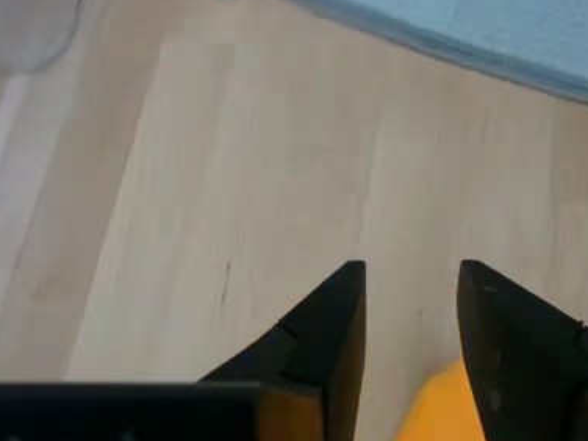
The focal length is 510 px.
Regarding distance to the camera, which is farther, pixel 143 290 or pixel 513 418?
pixel 143 290

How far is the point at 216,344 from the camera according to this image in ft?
0.88

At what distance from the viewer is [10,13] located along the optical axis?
349 millimetres

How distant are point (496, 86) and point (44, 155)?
26.4cm

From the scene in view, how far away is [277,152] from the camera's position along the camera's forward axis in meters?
0.28

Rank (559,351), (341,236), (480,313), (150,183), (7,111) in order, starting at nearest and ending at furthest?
(559,351) < (480,313) < (341,236) < (150,183) < (7,111)

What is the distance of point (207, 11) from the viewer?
12.52 inches

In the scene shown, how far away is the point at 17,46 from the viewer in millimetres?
341

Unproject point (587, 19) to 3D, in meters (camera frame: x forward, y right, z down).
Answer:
(0.264, 0.167, -0.115)

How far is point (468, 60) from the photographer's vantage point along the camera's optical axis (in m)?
0.27

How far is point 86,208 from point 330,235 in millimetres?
140

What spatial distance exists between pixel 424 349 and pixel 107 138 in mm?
215

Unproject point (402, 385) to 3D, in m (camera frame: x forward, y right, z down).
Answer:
(0.241, 0.053, 0.080)

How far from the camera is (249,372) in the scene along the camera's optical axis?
0.06m

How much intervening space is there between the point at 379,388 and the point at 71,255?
182 mm

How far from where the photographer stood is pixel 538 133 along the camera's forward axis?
0.837 ft

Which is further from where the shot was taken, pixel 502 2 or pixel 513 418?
pixel 502 2

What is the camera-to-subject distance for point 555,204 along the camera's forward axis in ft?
0.80

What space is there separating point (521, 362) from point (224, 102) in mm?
258

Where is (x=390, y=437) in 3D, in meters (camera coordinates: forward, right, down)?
(0.237, 0.046, 0.102)

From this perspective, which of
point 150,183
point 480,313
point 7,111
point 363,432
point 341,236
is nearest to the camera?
point 480,313

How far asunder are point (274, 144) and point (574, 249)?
169mm

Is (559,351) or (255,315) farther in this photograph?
(255,315)
